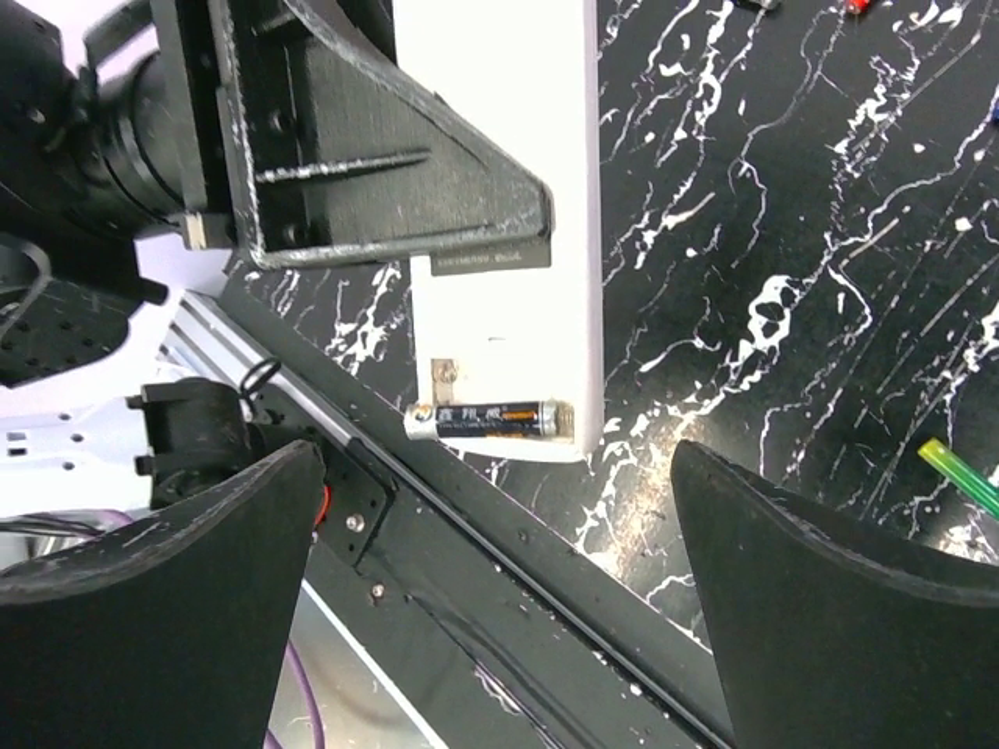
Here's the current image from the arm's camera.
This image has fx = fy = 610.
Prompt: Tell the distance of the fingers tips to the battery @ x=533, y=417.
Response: 18 mm

